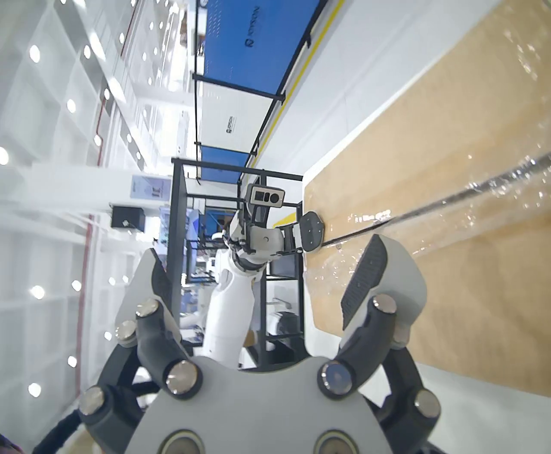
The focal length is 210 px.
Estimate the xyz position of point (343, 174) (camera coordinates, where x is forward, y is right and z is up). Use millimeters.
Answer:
(265, 97, 69)

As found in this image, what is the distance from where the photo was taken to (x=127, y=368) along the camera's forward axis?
2.82 inches

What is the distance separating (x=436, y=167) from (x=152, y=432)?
215 millimetres

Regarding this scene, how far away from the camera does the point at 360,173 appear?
0.236 meters

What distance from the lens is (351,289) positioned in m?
0.091

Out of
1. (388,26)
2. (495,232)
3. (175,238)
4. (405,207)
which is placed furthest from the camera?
(388,26)

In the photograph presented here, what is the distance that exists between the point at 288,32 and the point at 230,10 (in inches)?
20.80

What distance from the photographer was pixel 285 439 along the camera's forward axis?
4.8 cm

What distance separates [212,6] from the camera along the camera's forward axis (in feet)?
5.236

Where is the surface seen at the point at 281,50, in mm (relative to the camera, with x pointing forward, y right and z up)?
(1951, 129, 1779)

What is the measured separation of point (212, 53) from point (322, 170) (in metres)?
2.466

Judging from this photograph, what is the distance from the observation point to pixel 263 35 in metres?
1.818

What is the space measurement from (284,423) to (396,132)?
8.99 inches

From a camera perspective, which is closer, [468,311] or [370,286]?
[370,286]

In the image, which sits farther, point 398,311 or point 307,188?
point 307,188

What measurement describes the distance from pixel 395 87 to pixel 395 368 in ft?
4.834

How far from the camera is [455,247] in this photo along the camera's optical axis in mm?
143

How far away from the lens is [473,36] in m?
0.123

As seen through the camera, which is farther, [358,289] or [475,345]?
[475,345]

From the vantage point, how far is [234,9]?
1.618 meters

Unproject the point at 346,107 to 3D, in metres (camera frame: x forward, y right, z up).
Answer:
(1.481, 0.575, 0.894)

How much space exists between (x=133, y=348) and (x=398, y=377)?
0.095m

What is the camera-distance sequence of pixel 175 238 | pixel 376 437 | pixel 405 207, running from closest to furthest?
pixel 376 437, pixel 405 207, pixel 175 238
